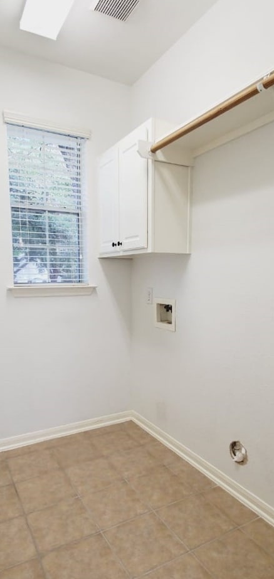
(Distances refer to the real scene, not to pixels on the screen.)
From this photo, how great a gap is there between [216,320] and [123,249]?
82 cm

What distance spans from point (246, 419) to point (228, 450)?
277 millimetres

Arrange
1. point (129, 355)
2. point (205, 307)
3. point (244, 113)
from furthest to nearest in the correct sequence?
point (129, 355)
point (205, 307)
point (244, 113)

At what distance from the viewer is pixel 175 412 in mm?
2430

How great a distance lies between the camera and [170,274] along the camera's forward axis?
246 cm

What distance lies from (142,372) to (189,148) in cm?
175

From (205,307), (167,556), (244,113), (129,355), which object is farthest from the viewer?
(129,355)

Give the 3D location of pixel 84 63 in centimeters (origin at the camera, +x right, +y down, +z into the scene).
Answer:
(-40, -164, 260)

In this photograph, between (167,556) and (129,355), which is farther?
(129,355)

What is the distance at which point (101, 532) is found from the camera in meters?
1.58

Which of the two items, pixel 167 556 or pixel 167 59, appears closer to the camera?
pixel 167 556

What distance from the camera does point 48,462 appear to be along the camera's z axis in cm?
223

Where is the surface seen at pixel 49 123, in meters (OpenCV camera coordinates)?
(-0.65, -1.21, 2.55)

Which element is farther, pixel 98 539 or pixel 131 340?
pixel 131 340

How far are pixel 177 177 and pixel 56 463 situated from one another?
2.10m

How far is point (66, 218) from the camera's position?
106 inches

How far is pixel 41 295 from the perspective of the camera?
2.53 meters

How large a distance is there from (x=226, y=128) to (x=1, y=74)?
5.27 feet

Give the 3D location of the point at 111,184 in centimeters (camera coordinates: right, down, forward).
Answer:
(-19, -77, 253)

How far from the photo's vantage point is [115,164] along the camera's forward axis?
248cm

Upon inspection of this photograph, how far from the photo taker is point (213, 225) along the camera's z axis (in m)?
2.08

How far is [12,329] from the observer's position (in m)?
2.43

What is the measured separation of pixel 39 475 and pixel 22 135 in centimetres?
239
